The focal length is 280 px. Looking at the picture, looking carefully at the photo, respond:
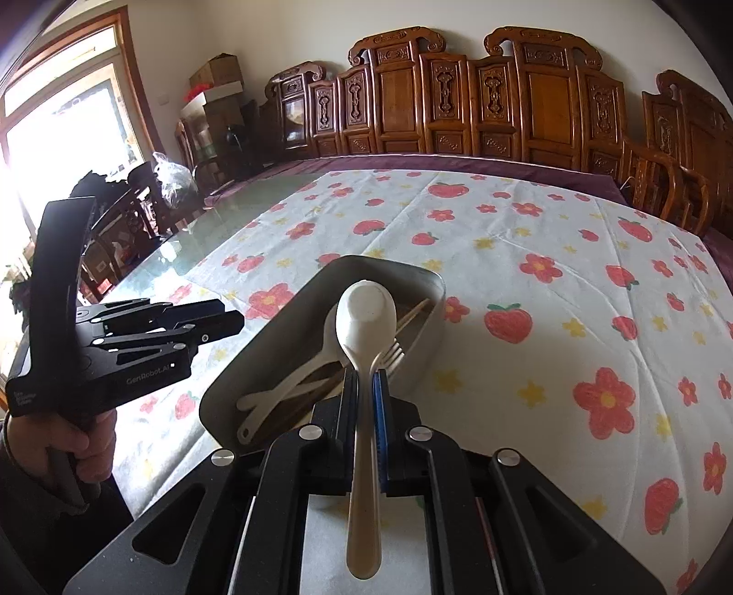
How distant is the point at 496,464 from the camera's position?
0.062 m

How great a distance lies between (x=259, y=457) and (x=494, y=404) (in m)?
0.181

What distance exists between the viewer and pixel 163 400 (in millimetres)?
254

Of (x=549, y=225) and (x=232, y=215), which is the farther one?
(x=232, y=215)

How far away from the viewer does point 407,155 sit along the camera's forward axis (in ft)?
3.750

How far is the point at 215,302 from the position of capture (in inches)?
8.15

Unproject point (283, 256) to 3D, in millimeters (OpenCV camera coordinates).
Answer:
(-127, -81, 422)

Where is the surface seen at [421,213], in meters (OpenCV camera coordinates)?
(0.092, -0.155, 0.436)

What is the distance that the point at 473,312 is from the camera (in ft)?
0.874

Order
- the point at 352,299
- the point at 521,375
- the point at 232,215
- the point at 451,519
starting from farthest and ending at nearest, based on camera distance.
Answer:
the point at 232,215 → the point at 521,375 → the point at 352,299 → the point at 451,519

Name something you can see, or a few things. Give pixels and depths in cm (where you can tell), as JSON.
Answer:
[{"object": "metal tray", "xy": [275, 325], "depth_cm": 23.5}, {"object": "white spoon", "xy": [365, 311], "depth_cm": 13.4}, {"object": "glass-topped table", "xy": [193, 247]}]

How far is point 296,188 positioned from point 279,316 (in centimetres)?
57.0

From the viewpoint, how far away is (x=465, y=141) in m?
1.018

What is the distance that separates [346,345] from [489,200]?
1.448ft

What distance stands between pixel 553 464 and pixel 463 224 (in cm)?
34.1

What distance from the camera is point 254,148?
1604 mm

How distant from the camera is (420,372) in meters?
0.217

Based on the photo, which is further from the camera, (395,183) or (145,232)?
(145,232)
